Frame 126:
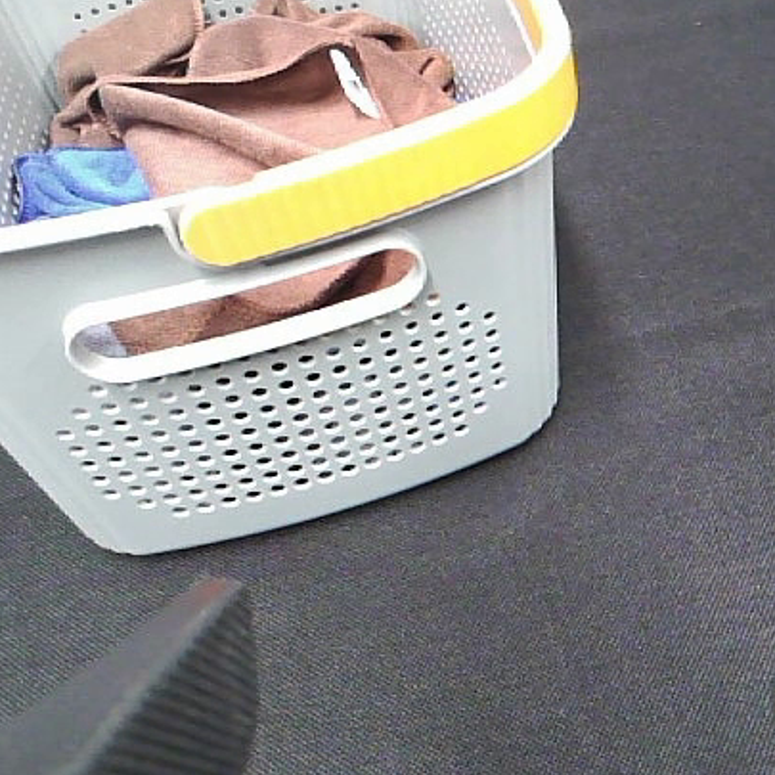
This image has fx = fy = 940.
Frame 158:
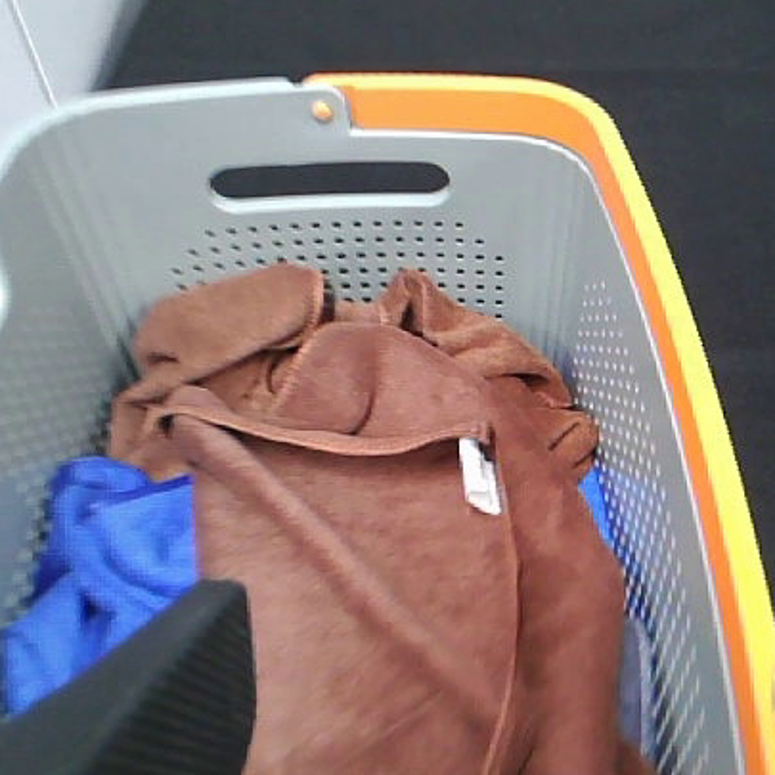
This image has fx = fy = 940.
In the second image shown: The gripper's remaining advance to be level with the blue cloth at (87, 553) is 0.241 m.
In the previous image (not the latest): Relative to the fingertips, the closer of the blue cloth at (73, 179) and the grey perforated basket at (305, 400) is the grey perforated basket.
